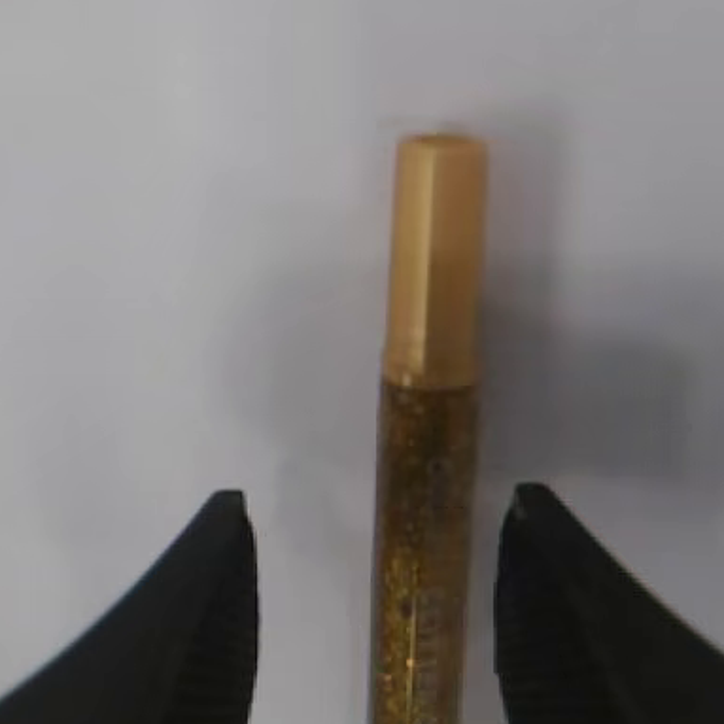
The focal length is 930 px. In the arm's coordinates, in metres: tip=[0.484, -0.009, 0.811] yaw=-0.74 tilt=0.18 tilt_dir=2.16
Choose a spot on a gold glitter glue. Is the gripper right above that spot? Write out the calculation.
Gold glitter glue: pixel (424, 585)
Spot straight below the gripper: (381, 481)
Offset right in the image ≈ 0.006 m
Offset up in the image ≈ -0.016 m
Image right, in the arm's axes = (cos(yaw), sin(yaw)) = (cos(-0.74), sin(-0.74)) = (0.738, -0.674)
Image up, in the arm's axes = (-sin(yaw), cos(yaw)) = (0.674, 0.738)
Move = offset right · image right + offset up · image up = 0.006 · (0.738, -0.674) + (-0.016) · (0.674, 0.738) = (-0.006, -0.016) m
Goal = tip + move = (0.484, -0.009) + (-0.006, -0.016) = (0.478, -0.025) m
Length of the move = √((-0.006)² + (-0.016)²) = 0.017 m
Lined up (within 0.02 m)? 0.017 < 0.02, so yes
